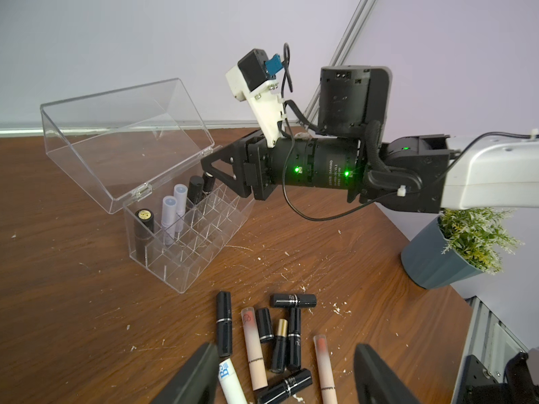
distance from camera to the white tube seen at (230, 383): 257 mm
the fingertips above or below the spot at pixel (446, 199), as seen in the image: below
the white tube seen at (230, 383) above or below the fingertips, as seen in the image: below
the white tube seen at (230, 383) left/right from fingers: left by 60 mm
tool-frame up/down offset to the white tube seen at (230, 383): down by 183 mm
